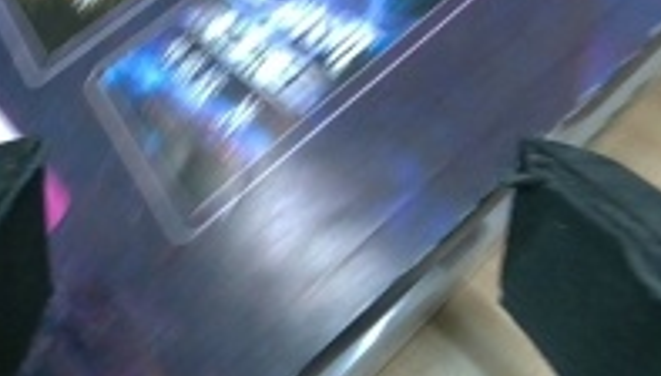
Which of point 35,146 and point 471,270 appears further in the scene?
point 471,270

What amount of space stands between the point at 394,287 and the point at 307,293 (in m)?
0.012

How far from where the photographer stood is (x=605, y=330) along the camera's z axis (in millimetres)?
80

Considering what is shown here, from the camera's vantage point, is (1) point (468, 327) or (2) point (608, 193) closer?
(2) point (608, 193)

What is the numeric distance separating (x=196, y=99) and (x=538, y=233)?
0.203 ft

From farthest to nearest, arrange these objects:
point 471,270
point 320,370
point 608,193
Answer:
point 471,270 > point 320,370 > point 608,193

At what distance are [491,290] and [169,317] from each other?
0.193 ft

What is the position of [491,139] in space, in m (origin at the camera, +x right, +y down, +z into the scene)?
(0.023, -0.007, 0.111)

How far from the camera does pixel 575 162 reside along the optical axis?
0.089 m

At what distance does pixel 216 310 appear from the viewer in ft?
0.346

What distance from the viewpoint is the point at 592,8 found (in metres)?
0.124

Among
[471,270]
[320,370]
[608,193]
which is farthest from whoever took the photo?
[471,270]

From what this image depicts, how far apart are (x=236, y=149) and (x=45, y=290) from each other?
0.042 metres

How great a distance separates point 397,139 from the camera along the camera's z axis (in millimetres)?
116

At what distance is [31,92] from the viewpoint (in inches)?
5.09

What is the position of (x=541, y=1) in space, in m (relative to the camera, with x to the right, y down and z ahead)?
(0.034, -0.031, 0.126)

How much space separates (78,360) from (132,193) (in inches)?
1.10

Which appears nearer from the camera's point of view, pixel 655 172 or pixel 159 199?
pixel 159 199

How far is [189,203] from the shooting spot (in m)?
0.114

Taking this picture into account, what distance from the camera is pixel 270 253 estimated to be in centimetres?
10.9

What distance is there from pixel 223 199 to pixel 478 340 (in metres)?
0.051

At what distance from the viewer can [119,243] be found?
0.112 metres

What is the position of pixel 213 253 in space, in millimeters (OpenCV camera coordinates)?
(-18, 10, 110)
